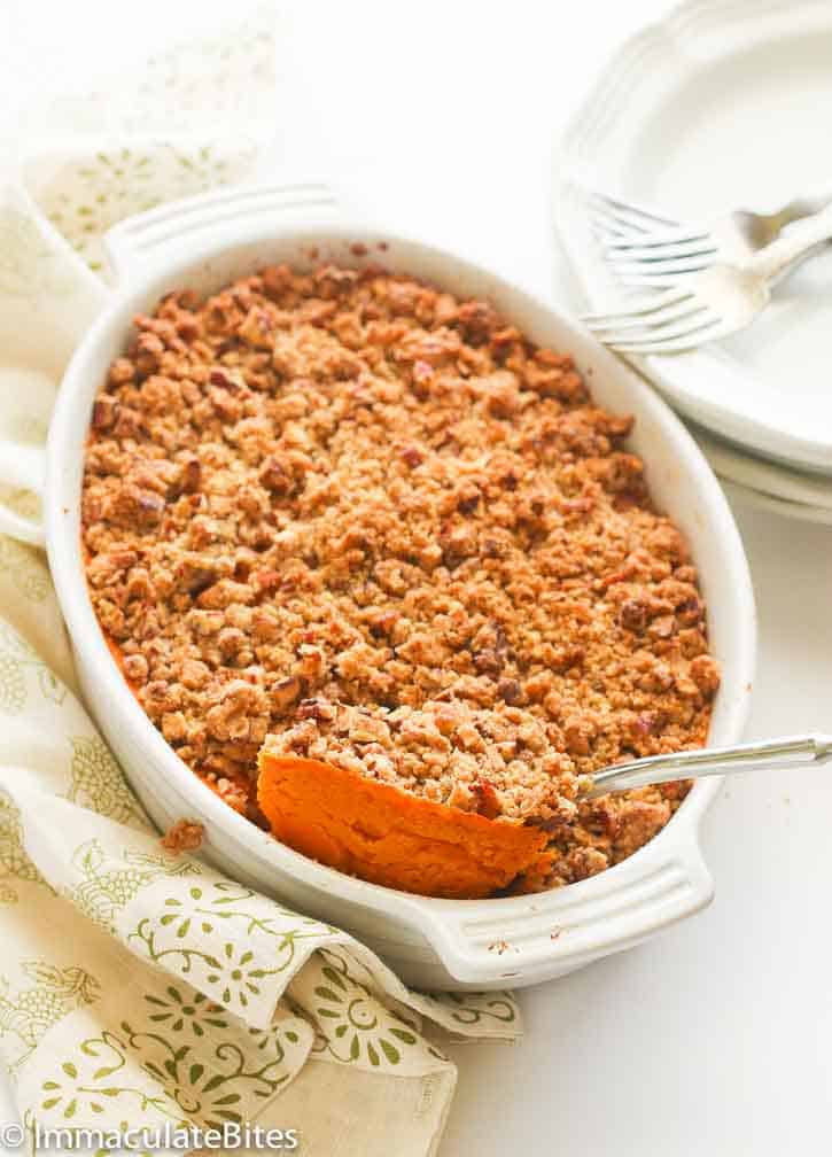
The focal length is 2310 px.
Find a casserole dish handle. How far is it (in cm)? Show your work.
Location: (572, 916)
Edge pixels: (440, 959), (708, 872)
Apparent size = sqrt((708 - 440)**2 + (959 - 872)**2) = 282 px
Physical size ~ 9.5 cm
Distance from the camera = focal length * physical size / apparent size = 2310 * 9.5 / 282 = 77.8 cm
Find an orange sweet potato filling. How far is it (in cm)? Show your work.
Location: (391, 831)
Edge pixels: (257, 789), (528, 868)
Apparent size = sqrt((528 - 257)**2 + (868 - 789)**2) = 282 px
Physical size ~ 9.6 cm
Distance from the camera = focal length * physical size / apparent size = 2310 * 9.6 / 282 = 78.6 cm
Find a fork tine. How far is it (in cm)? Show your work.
Location: (650, 318)
Edge pixels: (593, 332), (702, 305)
Apparent size = sqrt((702 - 593)**2 + (332 - 305)**2) = 112 px
Physical size ~ 4.4 cm
Distance from the camera = focal length * physical size / apparent size = 2310 * 4.4 / 112 = 90.8 cm
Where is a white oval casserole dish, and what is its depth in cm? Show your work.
Location: (242, 845)
Edge pixels: (184, 202), (583, 961)
Apparent size = sqrt((583 - 184)**2 + (961 - 202)**2) = 857 px
Physical size ~ 31.3 cm
Distance from the camera = focal length * physical size / apparent size = 2310 * 31.3 / 857 = 84.4 cm
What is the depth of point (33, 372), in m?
0.946
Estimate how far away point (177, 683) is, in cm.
82.9
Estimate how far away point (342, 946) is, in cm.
78.9
